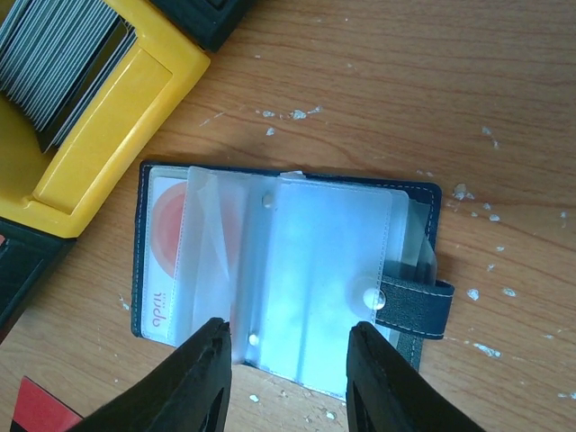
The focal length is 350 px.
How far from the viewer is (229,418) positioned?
0.638 feet

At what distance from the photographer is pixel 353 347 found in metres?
0.089

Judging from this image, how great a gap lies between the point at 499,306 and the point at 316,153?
10.5 centimetres

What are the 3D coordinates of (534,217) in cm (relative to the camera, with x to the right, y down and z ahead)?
(10.0, 0.1, 14.2)

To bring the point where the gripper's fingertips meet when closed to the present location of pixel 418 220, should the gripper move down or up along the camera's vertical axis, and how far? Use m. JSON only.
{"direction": "up", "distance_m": 0.030}

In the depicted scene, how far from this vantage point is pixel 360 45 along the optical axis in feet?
0.526

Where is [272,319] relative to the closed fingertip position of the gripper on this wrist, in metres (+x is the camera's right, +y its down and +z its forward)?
(-0.009, 0.019, 0.076)

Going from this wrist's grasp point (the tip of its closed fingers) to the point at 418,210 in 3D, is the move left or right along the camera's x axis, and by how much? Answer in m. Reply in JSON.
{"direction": "right", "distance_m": 0.053}

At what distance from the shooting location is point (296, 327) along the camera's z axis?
6.52 inches

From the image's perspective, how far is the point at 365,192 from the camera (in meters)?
0.151

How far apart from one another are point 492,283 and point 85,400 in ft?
0.830

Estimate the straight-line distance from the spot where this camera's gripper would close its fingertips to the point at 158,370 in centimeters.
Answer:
4.1

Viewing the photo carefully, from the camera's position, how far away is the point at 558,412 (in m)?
0.143

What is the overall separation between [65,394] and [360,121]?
0.258m

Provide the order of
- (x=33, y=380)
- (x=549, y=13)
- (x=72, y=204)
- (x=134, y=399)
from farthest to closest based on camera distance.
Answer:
(x=33, y=380)
(x=72, y=204)
(x=549, y=13)
(x=134, y=399)

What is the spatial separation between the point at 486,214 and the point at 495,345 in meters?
0.056

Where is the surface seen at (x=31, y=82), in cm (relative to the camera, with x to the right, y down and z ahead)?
(-14.8, -7.6, 20.2)

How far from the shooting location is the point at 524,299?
0.145 m

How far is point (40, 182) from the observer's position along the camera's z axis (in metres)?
0.168

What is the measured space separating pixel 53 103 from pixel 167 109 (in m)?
0.086

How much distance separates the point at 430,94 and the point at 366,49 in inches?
1.40

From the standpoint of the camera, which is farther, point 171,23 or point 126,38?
point 126,38

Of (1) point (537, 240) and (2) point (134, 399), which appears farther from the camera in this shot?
(1) point (537, 240)

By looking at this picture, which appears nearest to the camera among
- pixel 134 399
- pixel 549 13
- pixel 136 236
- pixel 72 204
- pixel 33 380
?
pixel 134 399

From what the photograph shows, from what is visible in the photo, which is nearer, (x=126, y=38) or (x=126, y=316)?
(x=126, y=38)

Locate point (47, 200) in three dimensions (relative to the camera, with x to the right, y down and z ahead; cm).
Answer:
(-11.7, -0.7, 17.0)

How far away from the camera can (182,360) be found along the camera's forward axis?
2.62 inches
